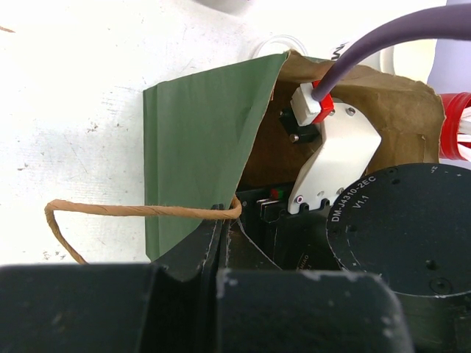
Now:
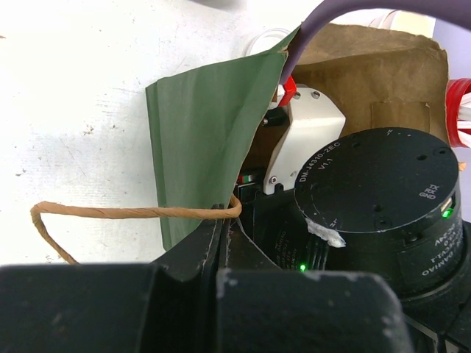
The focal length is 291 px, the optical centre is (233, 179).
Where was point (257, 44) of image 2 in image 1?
[263, 49]
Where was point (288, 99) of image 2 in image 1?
moved
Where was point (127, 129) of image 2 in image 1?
[131, 128]
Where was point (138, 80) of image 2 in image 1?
[144, 80]
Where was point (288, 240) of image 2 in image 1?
moved
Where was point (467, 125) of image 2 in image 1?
[467, 138]
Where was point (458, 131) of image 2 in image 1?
[458, 144]
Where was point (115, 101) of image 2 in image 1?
[120, 100]
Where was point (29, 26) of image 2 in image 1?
[38, 22]
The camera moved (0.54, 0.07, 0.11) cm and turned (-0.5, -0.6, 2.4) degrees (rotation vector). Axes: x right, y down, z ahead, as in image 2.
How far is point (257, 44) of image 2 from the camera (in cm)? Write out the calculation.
Match in image 1: (263, 49)
Lens distortion: small
With the camera's turn undone = (263, 49) rotated by (0.5, 0.6, -2.4) degrees = (261, 45)
Disparity in x = 261 − 257 = 4 px, too small to triangulate
Depth ≈ 39.2 cm
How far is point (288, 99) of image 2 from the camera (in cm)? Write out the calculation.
Match in image 1: it moved, so can't triangulate
Depth ≈ 17.6 cm
